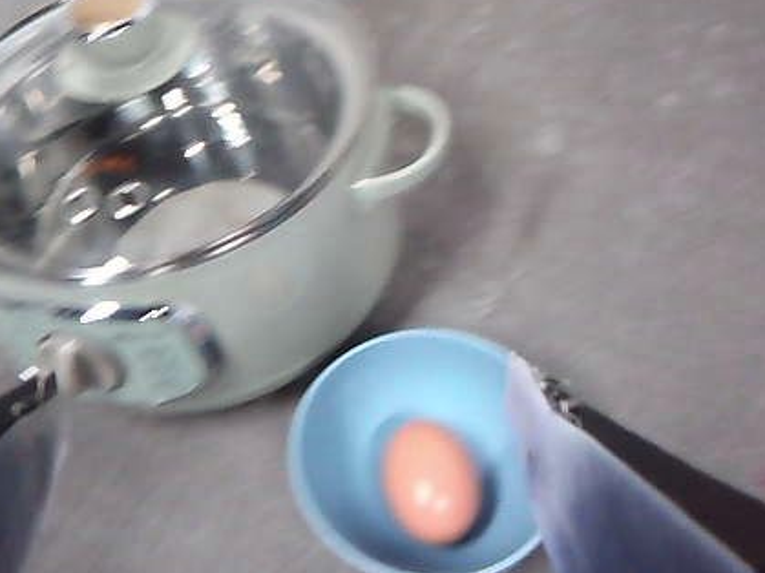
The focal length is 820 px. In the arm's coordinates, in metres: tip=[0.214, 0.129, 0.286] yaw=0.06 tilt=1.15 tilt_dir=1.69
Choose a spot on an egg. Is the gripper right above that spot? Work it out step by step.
Egg: at (433, 477)
Going straight down, the gripper lands: below the image
Error right in the image ≈ 0.032 m
Error up in the image ≈ 0.105 m
Image right, in the arm's axes = (cos(yaw), sin(yaw)) = (cos(0.06), sin(0.06)) = (0.998, 0.060)
Image up, in the arm's axes = (-sin(yaw), cos(yaw)) = (-0.060, 0.998)
Move = error right × image right + error up × image up = 0.032 × (0.998, 0.060) + 0.105 × (-0.060, 0.998) = (0.026, 0.107) m
New position = tip + move = (0.214, 0.129) + (0.026, 0.107) = (0.240, 0.236) m
Length of the move = √(0.026² + 0.107²) = 0.110 m
Lined up (within 0.02 m)? 0.110 ≥ 0.02, so no
